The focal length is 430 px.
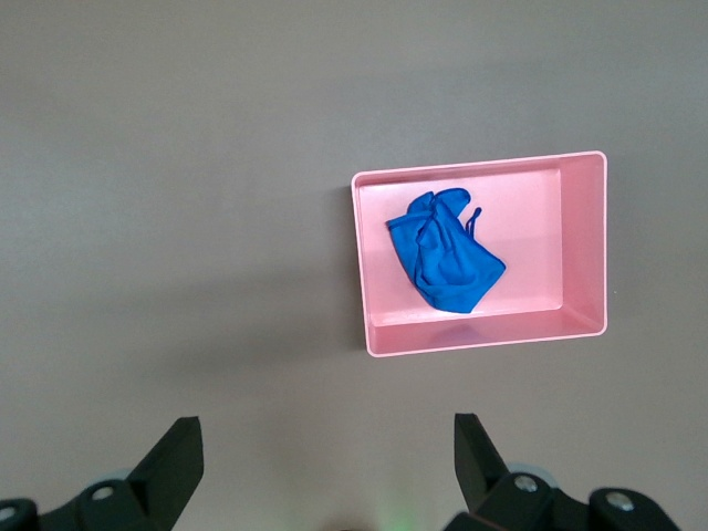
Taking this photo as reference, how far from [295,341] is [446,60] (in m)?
0.470

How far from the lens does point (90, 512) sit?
0.097m

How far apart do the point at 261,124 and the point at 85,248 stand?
32.5cm

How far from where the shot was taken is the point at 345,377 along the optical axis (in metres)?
0.679

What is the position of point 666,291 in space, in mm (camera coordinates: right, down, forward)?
(484, 38, 662)

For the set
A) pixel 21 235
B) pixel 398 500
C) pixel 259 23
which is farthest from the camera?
pixel 398 500

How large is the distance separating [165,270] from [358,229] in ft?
1.033

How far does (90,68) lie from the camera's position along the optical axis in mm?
600

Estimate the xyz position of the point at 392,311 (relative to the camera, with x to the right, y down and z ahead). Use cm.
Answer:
(5.5, 6.8, 66.3)

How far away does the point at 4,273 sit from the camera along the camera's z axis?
64.5 cm

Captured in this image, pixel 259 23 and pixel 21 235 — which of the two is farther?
pixel 21 235

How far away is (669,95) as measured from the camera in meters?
0.615

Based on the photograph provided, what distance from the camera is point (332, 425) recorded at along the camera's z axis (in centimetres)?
69.1

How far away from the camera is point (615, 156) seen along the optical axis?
0.628 meters

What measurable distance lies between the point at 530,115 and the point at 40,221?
0.741 meters

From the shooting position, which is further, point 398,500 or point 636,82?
point 398,500

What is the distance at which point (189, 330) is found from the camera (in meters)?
0.663

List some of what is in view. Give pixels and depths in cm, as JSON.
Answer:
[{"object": "pink bin", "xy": [481, 335], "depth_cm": 60.3}, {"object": "blue rag", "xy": [445, 258], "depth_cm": 61.9}]
